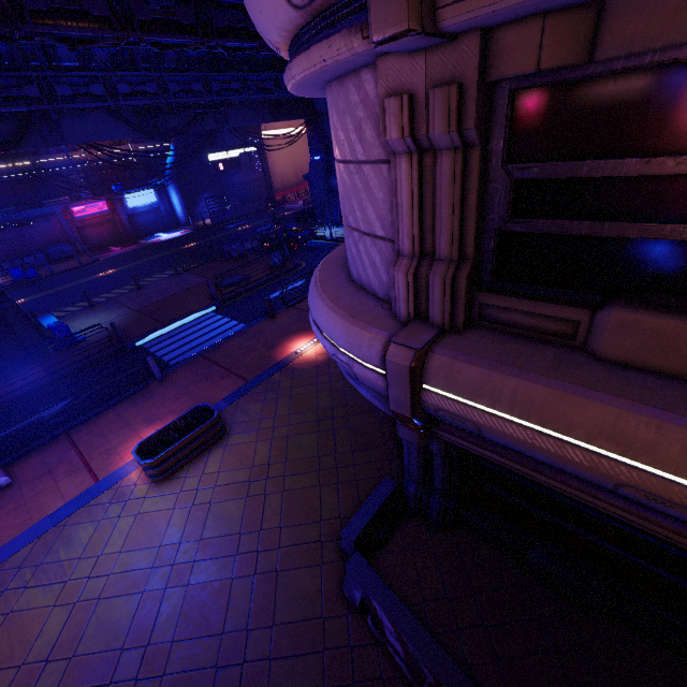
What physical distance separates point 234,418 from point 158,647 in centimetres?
560

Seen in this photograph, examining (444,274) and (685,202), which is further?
(444,274)

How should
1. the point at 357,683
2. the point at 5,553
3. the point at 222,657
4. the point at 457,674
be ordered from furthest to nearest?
the point at 5,553 → the point at 222,657 → the point at 357,683 → the point at 457,674

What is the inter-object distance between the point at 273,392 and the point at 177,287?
47.4 ft

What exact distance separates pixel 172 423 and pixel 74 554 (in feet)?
11.1

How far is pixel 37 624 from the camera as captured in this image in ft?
21.3

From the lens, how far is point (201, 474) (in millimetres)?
8984

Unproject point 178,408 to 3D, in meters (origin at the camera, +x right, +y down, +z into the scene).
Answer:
(-5.51, 2.17, 11.48)

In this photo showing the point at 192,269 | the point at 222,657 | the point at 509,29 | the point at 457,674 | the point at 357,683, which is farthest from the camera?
the point at 192,269

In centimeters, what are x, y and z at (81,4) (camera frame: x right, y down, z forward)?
(-656, -847, 859)

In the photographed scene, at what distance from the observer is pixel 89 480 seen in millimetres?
9336

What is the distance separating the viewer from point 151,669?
569cm

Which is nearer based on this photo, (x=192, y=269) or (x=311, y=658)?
(x=311, y=658)

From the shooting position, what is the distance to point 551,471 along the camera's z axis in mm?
4191

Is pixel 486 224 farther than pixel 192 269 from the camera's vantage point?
No

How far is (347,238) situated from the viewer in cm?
611

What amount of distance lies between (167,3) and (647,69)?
13124mm

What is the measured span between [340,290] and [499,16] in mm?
4040

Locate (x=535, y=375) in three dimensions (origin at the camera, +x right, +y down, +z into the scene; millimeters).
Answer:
(2005, 331, 3594)

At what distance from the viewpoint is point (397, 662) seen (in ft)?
17.3

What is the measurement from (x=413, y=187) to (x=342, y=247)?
14.7ft

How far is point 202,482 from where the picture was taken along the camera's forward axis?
345 inches

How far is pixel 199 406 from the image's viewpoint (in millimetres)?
10125
